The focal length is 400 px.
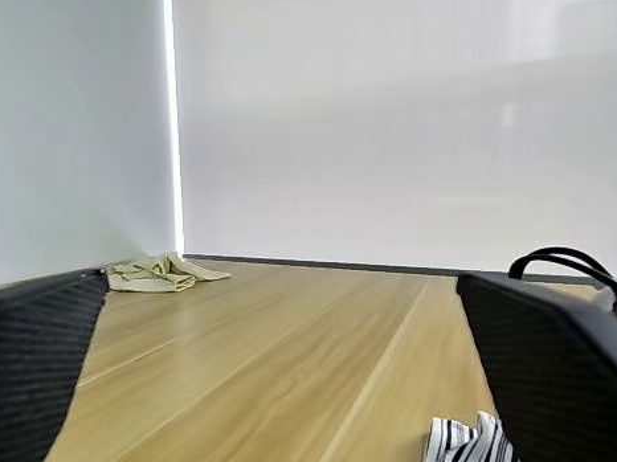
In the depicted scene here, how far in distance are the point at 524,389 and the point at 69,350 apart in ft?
0.270

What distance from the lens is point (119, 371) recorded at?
0.409 metres

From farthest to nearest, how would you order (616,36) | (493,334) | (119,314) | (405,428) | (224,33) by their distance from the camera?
1. (224,33)
2. (616,36)
3. (119,314)
4. (405,428)
5. (493,334)

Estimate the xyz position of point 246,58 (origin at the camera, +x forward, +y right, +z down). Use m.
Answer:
(0.927, -0.144, -0.399)

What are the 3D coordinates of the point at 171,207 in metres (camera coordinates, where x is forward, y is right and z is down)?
(1.027, -0.361, -0.062)

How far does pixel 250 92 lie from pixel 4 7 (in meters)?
0.482

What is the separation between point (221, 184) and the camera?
0.990 meters

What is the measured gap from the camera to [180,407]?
0.348m

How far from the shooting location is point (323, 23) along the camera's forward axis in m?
0.872

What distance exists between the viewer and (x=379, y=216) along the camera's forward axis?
89.4 cm

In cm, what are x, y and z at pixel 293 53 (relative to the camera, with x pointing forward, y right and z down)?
(89.8, -3.5, -39.5)

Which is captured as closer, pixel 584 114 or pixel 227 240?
pixel 584 114

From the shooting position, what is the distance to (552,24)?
76.2cm

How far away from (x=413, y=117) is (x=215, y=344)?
0.619m

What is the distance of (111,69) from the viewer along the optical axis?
85.4cm

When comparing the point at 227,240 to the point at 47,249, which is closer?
the point at 47,249

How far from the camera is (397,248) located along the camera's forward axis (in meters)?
0.893

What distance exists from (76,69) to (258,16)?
0.410 m

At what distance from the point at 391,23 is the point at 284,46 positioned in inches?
9.09

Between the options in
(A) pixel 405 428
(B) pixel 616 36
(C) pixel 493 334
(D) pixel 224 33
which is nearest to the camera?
(C) pixel 493 334

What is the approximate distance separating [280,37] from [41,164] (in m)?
0.566

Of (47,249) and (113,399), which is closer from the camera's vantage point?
(113,399)

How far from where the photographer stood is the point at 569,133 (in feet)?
2.542
